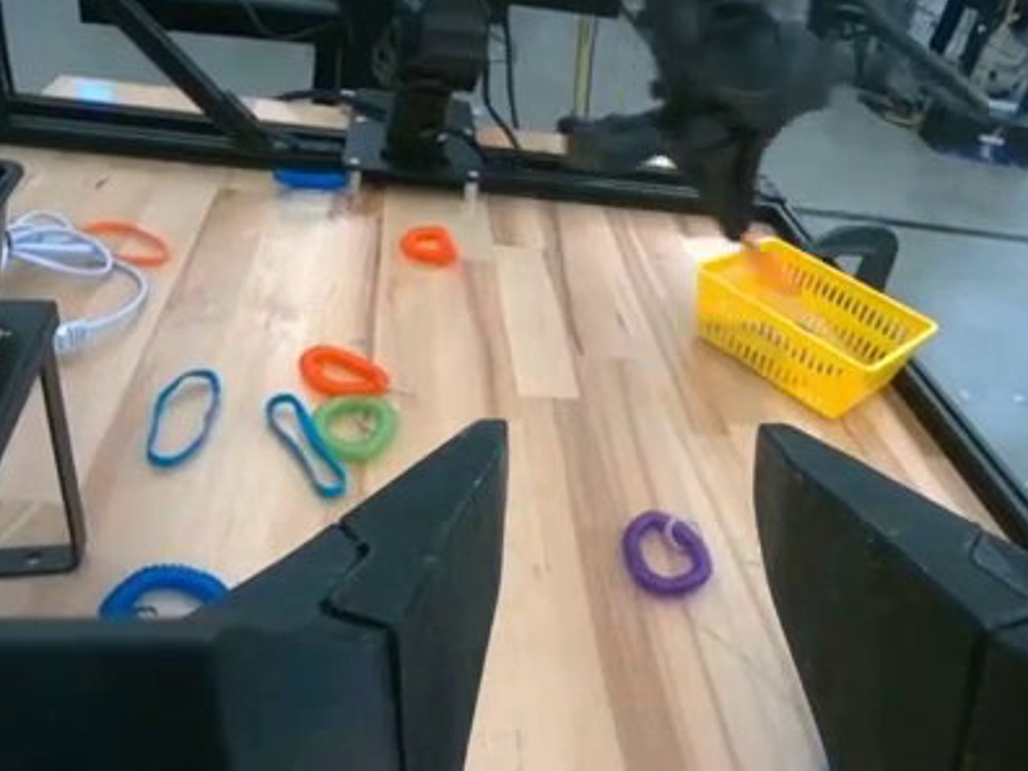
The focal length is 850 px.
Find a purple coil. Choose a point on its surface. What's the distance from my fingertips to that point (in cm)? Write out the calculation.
Where the fingertips would meet: pixel (648, 451), depth: about 10.9 cm
Purple coil: pixel (673, 528), depth: about 46.2 cm
Forward = object depth - fingertip depth = 46.2 - 10.9 = 35.3 cm
Right of the fingertips: about 4.8 cm
Down from the fingertips: about 10.2 cm
Total distance = sqrt(forward^2 + right^2 + down^2) = sqrt(35.3^2 + 4.8^2 + 10.2^2) = 37.1 cm
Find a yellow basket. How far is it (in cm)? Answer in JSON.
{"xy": [767, 330], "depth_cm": 59.3}
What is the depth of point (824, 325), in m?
0.669
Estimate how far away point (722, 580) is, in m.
0.443
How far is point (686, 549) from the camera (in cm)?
45.4
